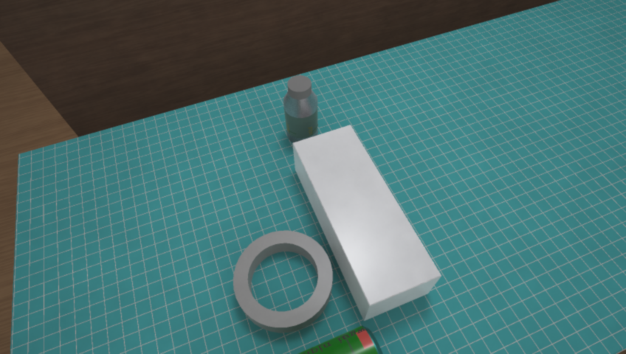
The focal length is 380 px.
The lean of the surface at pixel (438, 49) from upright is 90 degrees.
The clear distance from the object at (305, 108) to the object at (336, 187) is 35 millimetres.
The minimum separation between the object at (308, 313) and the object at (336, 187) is 11 millimetres.
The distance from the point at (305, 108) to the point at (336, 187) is 119 millimetres.
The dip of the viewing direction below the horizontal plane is 56 degrees.
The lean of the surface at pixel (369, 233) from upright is 90 degrees.
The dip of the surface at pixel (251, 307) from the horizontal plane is 0 degrees.
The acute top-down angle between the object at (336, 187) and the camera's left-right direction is 68 degrees.
